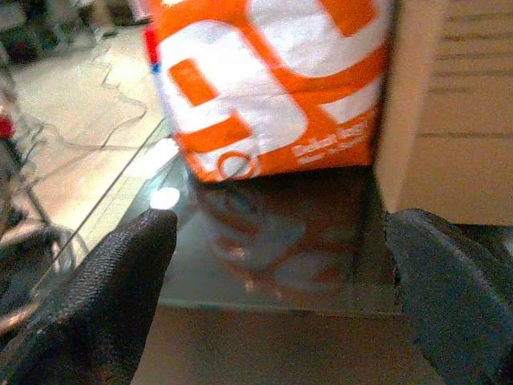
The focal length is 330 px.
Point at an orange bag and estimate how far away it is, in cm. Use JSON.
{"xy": [273, 80], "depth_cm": 37.9}
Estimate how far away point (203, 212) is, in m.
0.46
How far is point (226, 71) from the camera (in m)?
0.38
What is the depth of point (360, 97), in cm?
39.2
